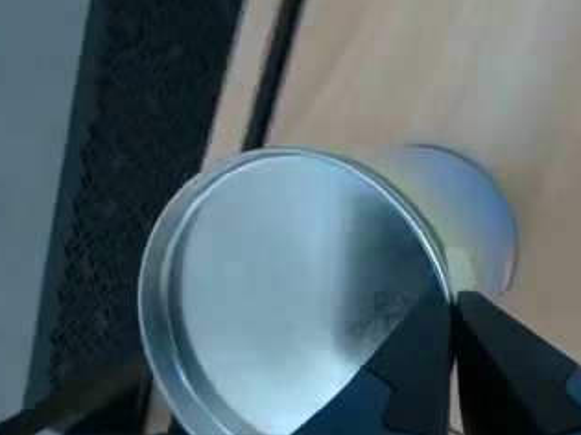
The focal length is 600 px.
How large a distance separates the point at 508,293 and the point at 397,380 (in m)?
0.157

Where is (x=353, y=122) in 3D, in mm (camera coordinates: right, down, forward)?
(25, -36, 227)

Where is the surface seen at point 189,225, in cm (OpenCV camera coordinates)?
(-2.0, 0.2, 12.9)

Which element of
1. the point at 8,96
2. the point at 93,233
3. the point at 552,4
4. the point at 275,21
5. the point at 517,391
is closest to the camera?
the point at 517,391

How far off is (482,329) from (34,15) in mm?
1172

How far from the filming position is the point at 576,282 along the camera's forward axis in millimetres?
201

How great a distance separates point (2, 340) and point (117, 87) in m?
0.578

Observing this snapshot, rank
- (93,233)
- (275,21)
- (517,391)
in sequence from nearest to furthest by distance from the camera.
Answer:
(517,391), (275,21), (93,233)

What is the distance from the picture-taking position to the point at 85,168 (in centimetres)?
103.3

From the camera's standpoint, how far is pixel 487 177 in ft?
0.684

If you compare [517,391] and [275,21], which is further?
[275,21]

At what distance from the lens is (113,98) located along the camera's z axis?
0.987 m

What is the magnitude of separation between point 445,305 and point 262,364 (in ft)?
0.154

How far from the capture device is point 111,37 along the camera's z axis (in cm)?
97.5

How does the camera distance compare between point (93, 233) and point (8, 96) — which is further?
point (8, 96)

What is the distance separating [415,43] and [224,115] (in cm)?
9.1

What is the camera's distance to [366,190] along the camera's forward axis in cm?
11.5

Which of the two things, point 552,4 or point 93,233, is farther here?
point 93,233

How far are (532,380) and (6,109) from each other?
4.035 ft

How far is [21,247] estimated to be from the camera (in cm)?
119.0

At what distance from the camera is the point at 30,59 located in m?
1.119

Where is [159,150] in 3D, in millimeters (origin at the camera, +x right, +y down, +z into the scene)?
(-194, -103, 960)

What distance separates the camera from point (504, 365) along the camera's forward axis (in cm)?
7.2
